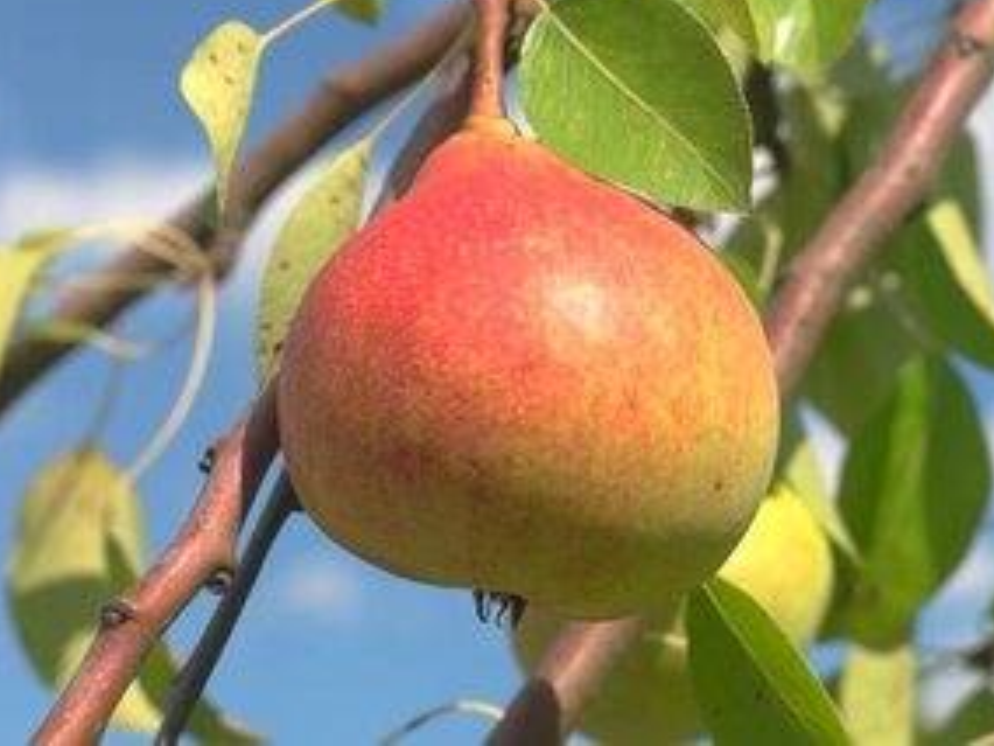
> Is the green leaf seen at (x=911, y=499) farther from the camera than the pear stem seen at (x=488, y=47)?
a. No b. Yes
b. Yes
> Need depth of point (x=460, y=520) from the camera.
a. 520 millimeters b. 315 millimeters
a. 520 millimeters
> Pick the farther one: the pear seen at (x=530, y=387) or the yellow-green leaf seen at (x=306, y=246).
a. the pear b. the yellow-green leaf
b. the yellow-green leaf
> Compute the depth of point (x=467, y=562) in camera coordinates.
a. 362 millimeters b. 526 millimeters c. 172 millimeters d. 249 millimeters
b. 526 millimeters
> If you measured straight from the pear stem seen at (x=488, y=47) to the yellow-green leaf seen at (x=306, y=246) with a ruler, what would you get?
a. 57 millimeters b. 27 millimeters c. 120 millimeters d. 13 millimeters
a. 57 millimeters
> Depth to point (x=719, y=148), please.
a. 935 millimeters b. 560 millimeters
b. 560 millimeters
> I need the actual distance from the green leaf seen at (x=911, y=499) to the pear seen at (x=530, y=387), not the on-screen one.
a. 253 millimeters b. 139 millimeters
a. 253 millimeters
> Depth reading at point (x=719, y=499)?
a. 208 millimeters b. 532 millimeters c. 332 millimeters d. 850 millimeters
b. 532 millimeters
